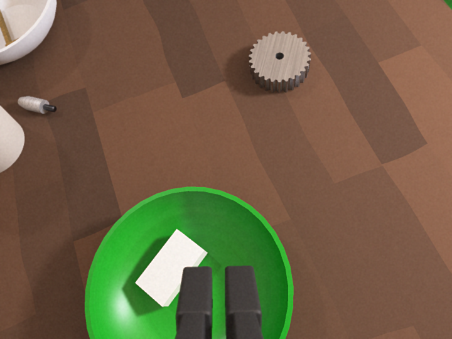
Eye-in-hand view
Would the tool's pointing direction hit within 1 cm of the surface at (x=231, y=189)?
No
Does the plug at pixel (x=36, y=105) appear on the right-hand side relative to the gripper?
No
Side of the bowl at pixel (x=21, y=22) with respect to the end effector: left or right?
Left
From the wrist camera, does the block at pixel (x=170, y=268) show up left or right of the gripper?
Left
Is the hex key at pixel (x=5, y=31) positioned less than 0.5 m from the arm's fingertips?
Yes
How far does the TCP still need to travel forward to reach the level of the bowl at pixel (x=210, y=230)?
4.8 in
